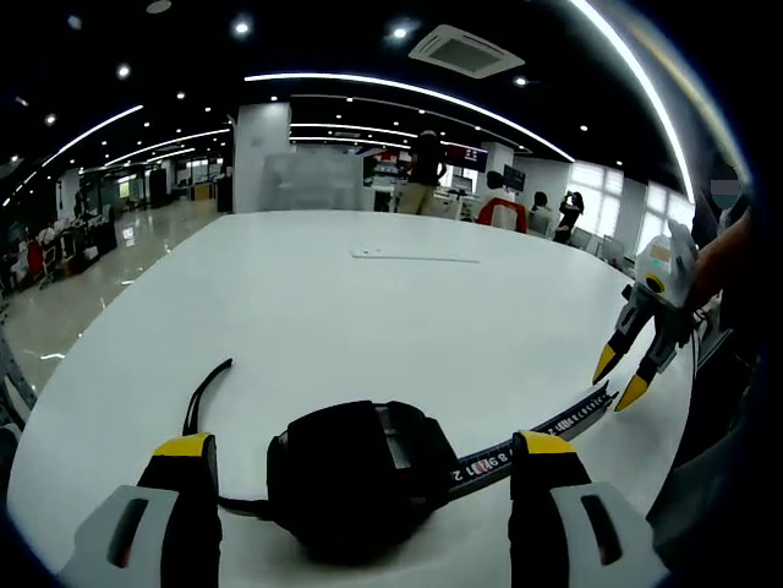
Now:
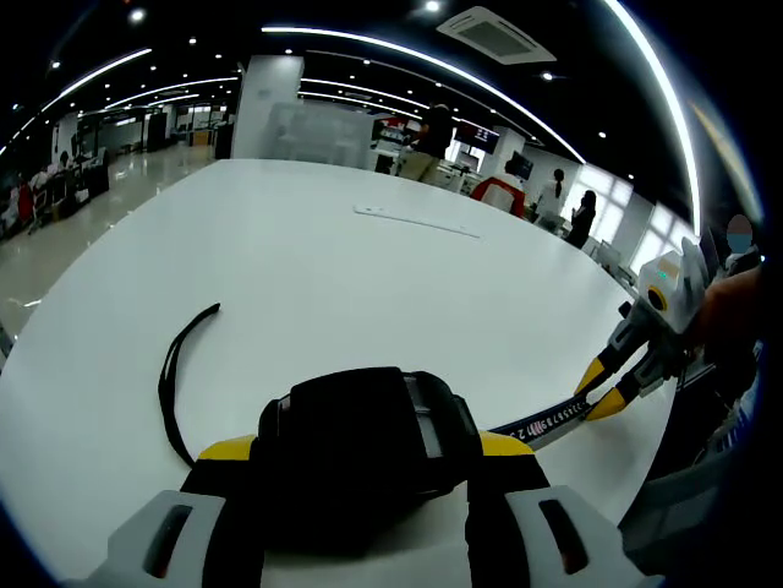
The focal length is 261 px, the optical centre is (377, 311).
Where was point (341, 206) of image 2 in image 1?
[341, 251]
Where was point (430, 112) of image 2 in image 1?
[418, 140]
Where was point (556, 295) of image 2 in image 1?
[560, 304]
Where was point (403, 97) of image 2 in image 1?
[390, 129]
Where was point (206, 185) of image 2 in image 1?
[210, 243]
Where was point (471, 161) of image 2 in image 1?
[465, 183]
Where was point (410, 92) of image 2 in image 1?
[396, 123]
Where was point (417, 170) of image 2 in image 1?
[414, 202]
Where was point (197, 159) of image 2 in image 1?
[201, 214]
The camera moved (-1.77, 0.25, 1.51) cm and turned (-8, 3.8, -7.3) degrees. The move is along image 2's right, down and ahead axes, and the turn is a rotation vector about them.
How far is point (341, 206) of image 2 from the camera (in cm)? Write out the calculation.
In image 1: (341, 251)
Lens distortion: small
With the camera's turn undone = (341, 251) rotated by (8, -3.8, 7.3) degrees = (332, 205)
Disparity in x = 332 - 341 = -9 px, too small to triangulate
Depth ~ 47.0 cm
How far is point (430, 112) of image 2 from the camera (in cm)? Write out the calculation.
In image 1: (418, 140)
Lens distortion: too large to triangulate
Depth ~ 244.6 cm
